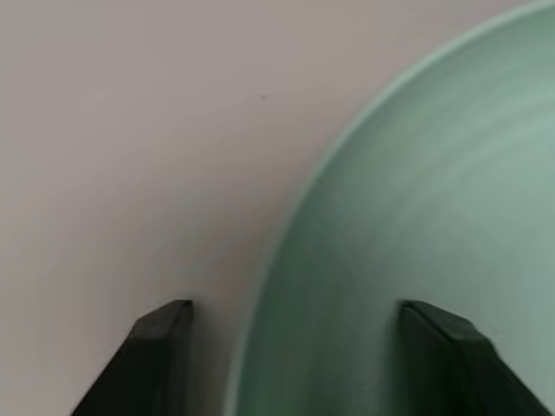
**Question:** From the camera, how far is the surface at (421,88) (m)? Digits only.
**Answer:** 0.126

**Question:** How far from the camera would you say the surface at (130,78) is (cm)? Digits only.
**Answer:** 15.2

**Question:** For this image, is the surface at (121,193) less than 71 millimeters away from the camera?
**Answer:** Nope.

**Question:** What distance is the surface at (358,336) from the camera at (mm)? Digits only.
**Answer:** 114

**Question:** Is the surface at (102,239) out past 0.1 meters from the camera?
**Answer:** Yep.

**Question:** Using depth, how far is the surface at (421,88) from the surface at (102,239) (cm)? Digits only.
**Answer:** 7.9

